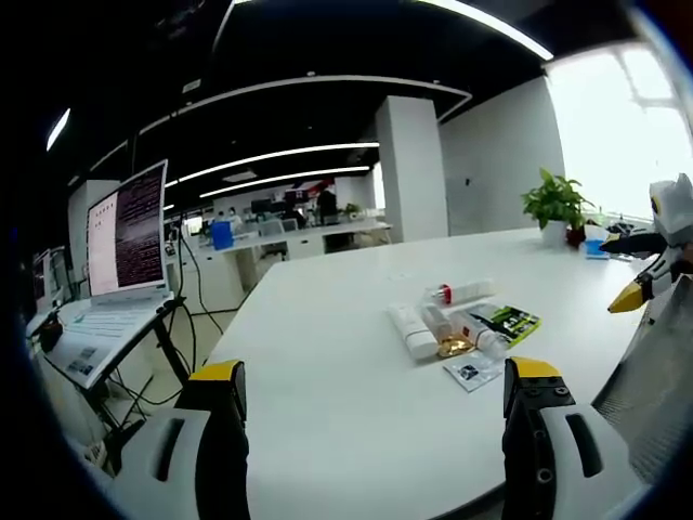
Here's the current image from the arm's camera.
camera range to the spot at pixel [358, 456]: 6.5 inches
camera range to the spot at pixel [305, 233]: 105.0 inches
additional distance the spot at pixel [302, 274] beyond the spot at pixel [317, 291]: 8.0 inches
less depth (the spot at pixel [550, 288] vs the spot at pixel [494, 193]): The spot at pixel [550, 288]
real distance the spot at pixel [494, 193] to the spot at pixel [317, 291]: 113.4 inches
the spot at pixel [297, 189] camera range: 192.1 inches
